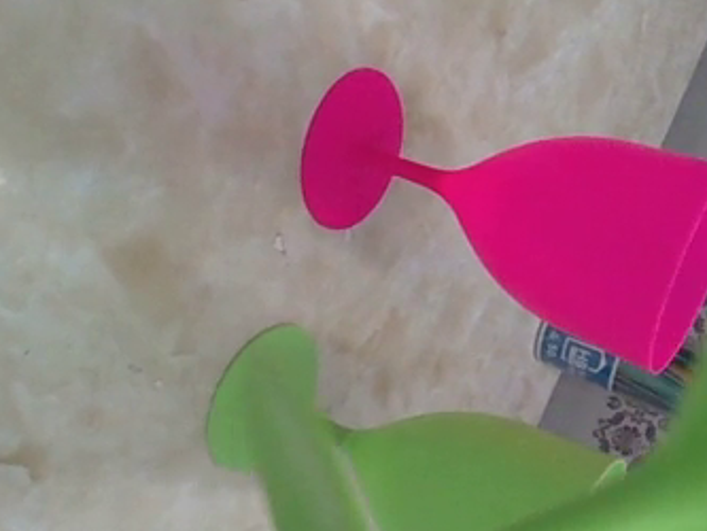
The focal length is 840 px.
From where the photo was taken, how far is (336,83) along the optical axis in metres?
0.370

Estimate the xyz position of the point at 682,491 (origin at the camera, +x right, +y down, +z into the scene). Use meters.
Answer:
(0.037, 0.025, 0.088)

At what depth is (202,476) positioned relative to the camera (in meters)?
0.381

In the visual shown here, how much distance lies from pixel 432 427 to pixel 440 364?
0.712ft

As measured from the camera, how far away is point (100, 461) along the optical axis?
1.069ft

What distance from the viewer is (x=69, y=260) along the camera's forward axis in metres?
0.286

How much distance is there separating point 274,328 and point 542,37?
0.854ft

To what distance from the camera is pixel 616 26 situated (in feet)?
2.000

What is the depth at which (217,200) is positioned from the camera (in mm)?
334

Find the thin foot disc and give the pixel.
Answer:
(317, 517)

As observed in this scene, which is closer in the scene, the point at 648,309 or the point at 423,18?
the point at 648,309

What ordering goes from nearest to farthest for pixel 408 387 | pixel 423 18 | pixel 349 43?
pixel 349 43, pixel 423 18, pixel 408 387

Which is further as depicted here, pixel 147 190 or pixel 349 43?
pixel 349 43

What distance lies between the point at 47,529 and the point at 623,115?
0.551m

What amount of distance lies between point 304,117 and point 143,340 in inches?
4.49

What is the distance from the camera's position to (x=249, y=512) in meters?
0.422

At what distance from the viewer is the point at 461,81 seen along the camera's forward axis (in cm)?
45.7

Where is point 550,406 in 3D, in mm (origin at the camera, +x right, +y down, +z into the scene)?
(206, 146, 848)
